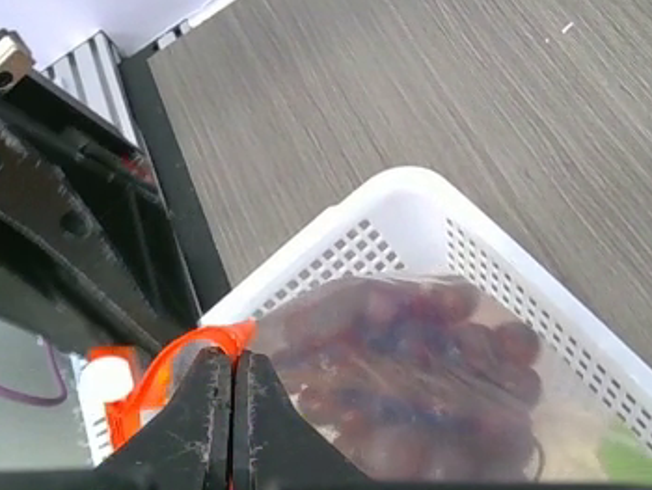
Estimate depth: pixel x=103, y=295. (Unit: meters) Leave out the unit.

0.220

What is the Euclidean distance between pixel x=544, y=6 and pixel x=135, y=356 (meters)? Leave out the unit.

0.502

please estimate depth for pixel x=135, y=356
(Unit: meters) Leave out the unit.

0.227

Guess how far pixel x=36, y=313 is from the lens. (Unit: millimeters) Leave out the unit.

217

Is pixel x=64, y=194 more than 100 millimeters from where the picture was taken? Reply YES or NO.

YES.

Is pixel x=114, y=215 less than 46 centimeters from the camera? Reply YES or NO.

YES.

